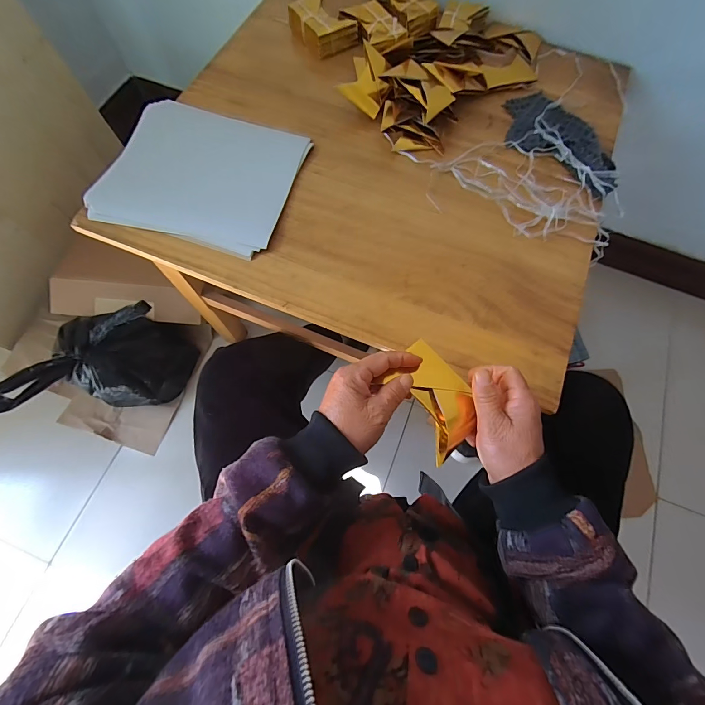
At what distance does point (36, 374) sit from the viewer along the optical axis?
2.318 ft

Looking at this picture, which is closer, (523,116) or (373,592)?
(373,592)

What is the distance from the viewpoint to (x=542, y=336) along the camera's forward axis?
0.439 meters

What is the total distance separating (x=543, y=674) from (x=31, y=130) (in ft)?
4.044

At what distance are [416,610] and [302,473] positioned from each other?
11.8cm

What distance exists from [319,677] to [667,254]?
3.976 feet

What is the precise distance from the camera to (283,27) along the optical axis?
61.8 centimetres

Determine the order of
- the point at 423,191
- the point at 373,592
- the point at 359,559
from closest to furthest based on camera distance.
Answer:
the point at 373,592 < the point at 359,559 < the point at 423,191

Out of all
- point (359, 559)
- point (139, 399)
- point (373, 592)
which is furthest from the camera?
point (139, 399)

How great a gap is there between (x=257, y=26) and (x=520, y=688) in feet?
2.921

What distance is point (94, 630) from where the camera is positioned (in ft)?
0.698

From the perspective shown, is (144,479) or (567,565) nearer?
(567,565)

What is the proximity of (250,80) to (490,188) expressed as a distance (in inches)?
16.81

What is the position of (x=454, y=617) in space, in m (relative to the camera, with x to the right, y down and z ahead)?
(0.068, 0.176, 0.240)

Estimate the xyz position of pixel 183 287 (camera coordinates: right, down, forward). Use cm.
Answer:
(-31.2, -12.1, 67.8)

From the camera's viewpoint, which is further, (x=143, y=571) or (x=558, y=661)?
(x=143, y=571)

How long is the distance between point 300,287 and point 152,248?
0.204 metres

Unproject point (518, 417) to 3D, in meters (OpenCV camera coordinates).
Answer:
(0.144, 0.056, 0.308)

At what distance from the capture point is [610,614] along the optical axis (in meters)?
0.253

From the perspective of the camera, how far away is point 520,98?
1.862 feet

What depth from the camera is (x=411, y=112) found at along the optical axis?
0.532 metres

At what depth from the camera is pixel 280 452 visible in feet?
0.920

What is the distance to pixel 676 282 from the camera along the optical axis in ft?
3.177
